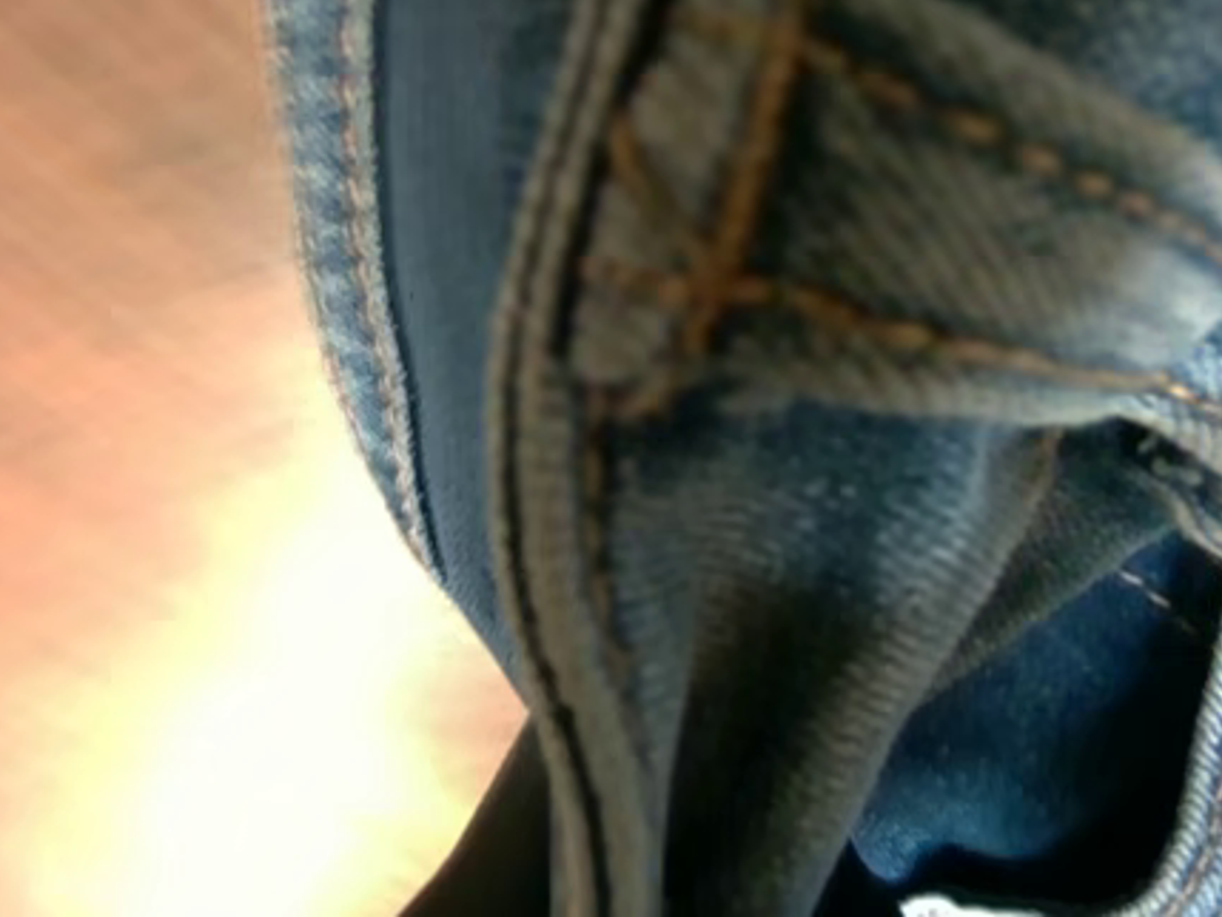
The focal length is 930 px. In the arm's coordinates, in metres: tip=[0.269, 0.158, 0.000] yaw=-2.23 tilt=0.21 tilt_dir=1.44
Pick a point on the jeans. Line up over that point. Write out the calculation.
Jeans: at (938, 249)
Spot straight below the gripper: (664, 678)
Offset right in the image ~ 0.019 m
Offset up in the image ~ 0.055 m
Image right, in the arm's axes = (cos(yaw), sin(yaw)) = (cos(-2.23), sin(-2.23)) = (-0.612, -0.790)
Image up, in the arm's axes = (-sin(yaw), cos(yaw)) = (0.790, -0.612)
Move = offset right * image right + offset up * image up = 0.019 * (-0.612, -0.790) + 0.055 * (0.790, -0.612) = (0.032, -0.049) m
Target = tip + move = (0.269, 0.158) + (0.032, -0.049) = (0.301, 0.109) m
Distance to move = sqrt(0.032**2 + (-0.049)**2) = 0.059 m
Lined up before moving (within 0.02 m)? 0.059 >= 0.02, so no
